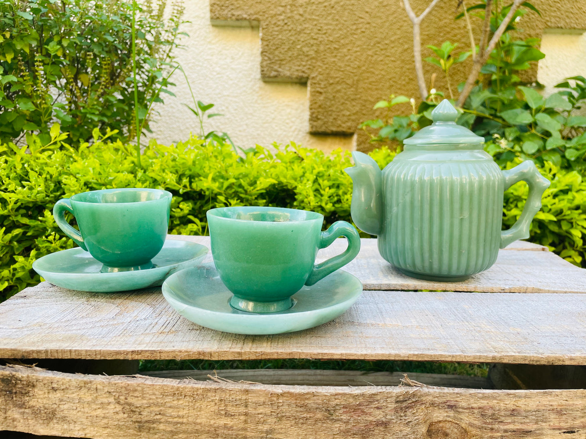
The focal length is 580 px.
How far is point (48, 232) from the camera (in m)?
0.682
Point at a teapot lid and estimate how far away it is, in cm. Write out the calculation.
Pixel: (443, 128)
Opposite edges: (403, 140), (483, 137)
Span in the image = sqrt((483 - 403)^2 + (140 - 137)^2) = 80 px
Physical span ≈ 7.1 cm
Distance = focal length * physical span / span in the image = 580 * 7.1 / 80 = 51.5 cm
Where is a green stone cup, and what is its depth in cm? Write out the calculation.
Pixel: (272, 253)
Opposite edges: (214, 258), (359, 246)
Span in the image = sqrt((359 - 214)^2 + (258 - 246)^2) = 145 px
Physical span ≈ 10.2 cm
Distance = focal length * physical span / span in the image = 580 * 10.2 / 145 = 40.8 cm
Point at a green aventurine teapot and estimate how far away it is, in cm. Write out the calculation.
Pixel: (441, 201)
Opposite edges: (353, 201), (539, 201)
Span in the image = 539 - 353 = 186 px
Physical span ≈ 15.9 cm
Distance = focal length * physical span / span in the image = 580 * 15.9 / 186 = 49.6 cm
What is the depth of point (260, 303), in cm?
41.0
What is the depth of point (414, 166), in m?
0.491
